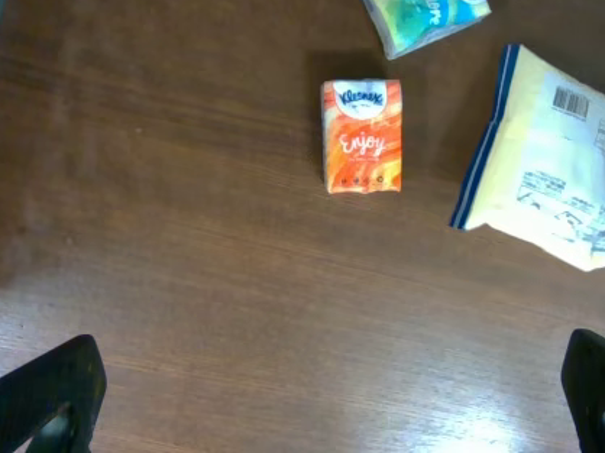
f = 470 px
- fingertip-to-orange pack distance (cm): 23.2
